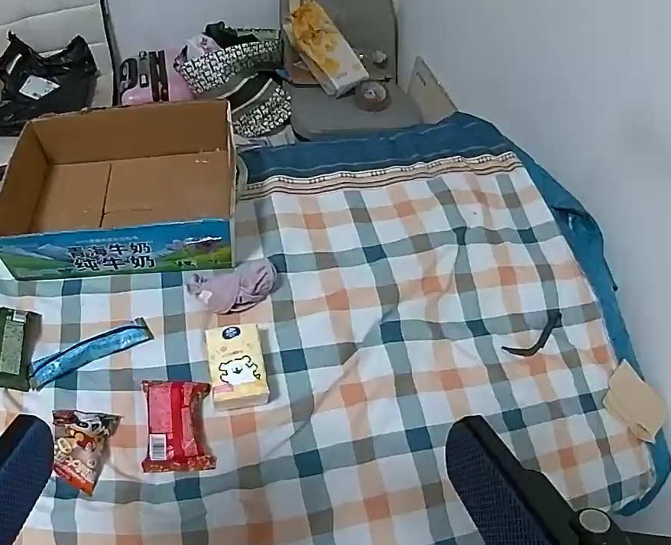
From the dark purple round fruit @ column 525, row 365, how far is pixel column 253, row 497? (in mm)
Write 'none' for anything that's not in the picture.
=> none
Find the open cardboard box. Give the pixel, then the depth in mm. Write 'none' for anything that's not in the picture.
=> column 116, row 193, 687 mm
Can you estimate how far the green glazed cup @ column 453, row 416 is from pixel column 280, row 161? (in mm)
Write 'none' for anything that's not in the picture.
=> none
